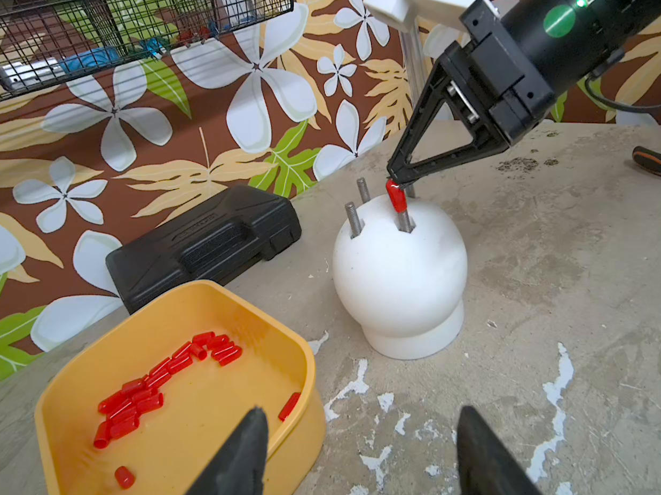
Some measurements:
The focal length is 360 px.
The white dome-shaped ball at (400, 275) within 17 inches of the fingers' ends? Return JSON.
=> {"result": true}
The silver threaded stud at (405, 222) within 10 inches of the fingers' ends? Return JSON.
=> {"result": true}
